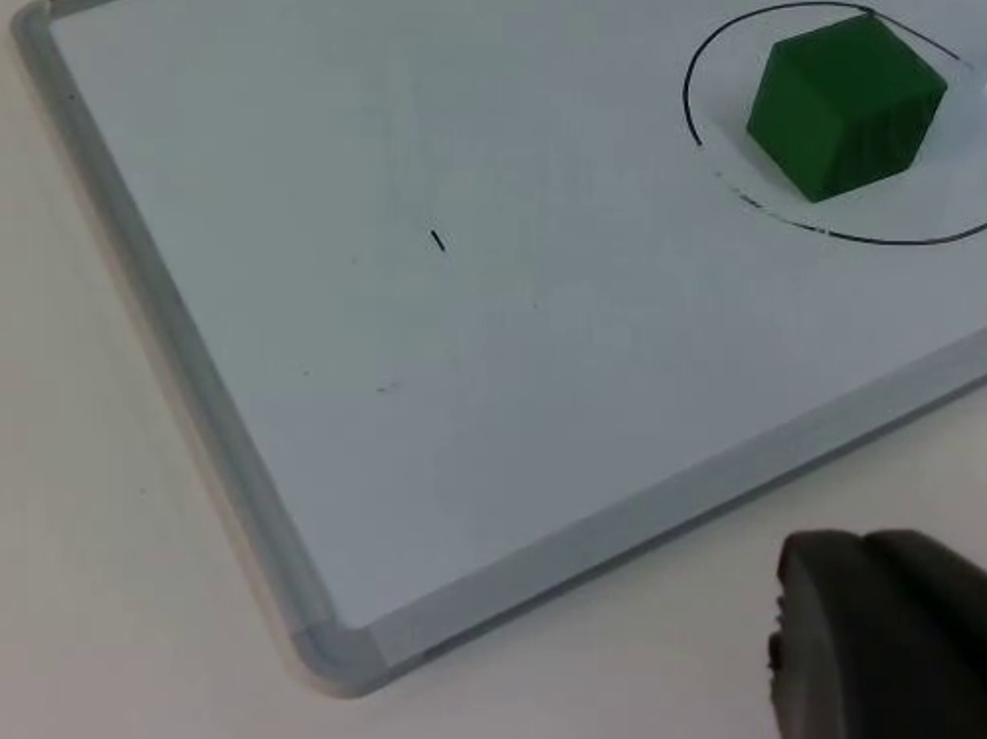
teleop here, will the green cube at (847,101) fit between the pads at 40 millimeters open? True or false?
False
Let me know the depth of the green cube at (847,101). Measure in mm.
472 millimeters
